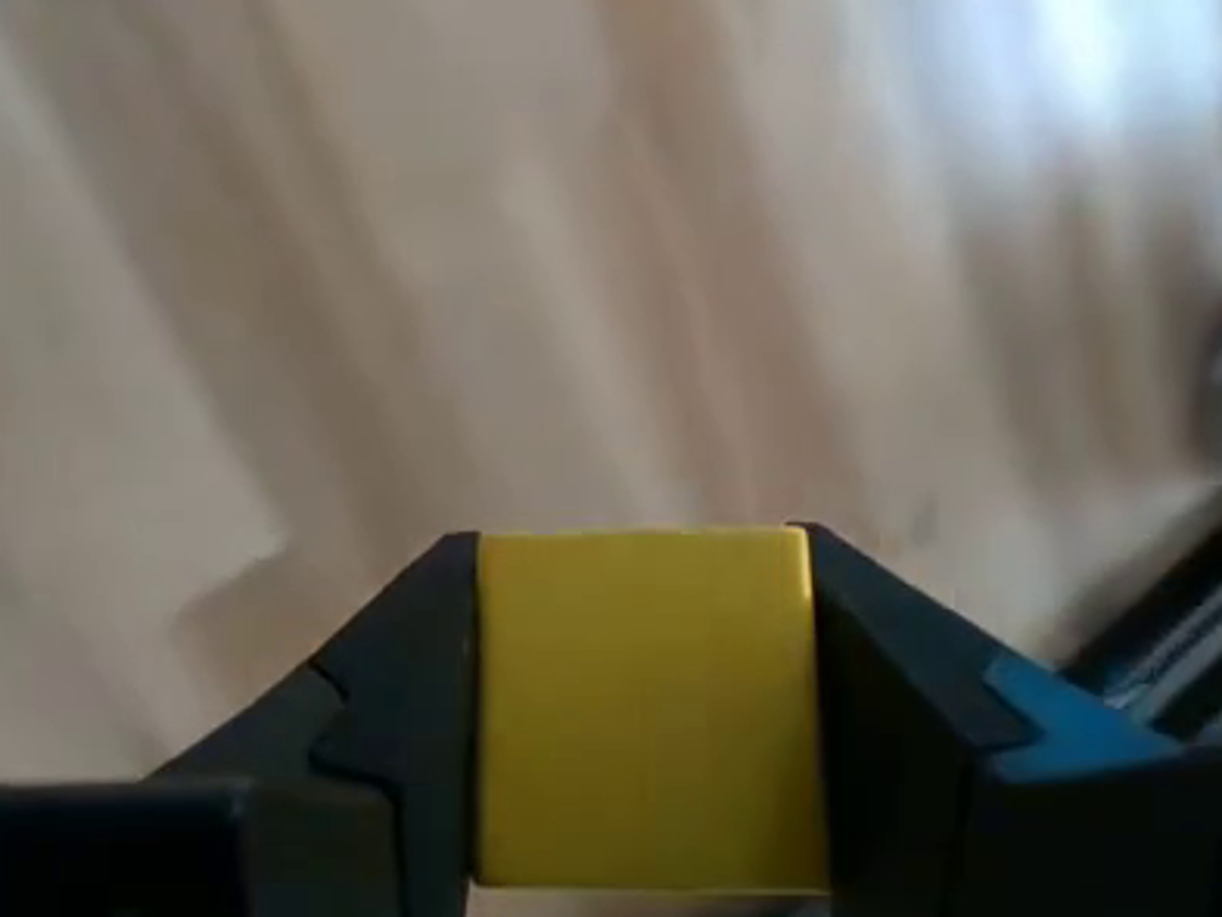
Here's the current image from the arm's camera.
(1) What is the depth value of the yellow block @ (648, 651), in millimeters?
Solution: 88 millimeters
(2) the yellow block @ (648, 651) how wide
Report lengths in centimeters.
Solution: 2.8 centimeters
